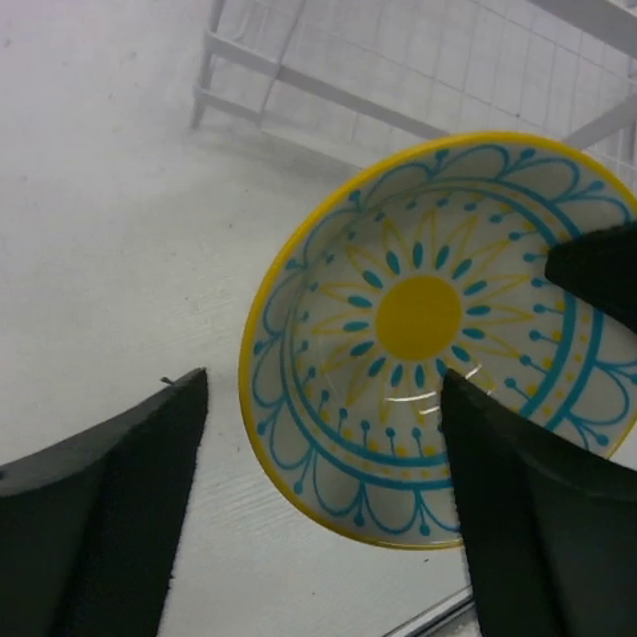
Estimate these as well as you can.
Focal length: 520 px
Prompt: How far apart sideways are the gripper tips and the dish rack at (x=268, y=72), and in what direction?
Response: 33 mm to the left

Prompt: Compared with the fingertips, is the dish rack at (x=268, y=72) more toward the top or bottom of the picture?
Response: top

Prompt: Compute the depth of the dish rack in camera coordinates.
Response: 280 mm

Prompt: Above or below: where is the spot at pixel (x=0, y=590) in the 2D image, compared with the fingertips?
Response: below

